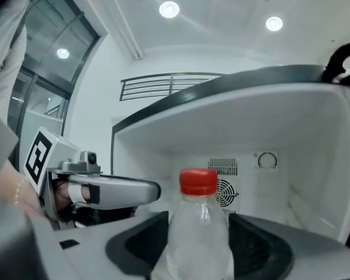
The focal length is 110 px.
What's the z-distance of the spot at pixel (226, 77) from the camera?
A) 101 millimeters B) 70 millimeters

A) 101 millimeters

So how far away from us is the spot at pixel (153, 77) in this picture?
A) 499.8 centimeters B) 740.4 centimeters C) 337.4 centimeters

C) 337.4 centimeters

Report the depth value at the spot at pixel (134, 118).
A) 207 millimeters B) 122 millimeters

A) 207 millimeters

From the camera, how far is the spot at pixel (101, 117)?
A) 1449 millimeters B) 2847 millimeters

B) 2847 millimeters

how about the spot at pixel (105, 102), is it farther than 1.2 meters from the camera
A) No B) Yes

B) Yes

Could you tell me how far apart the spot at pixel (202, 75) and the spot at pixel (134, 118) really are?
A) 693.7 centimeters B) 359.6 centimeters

B) 359.6 centimeters

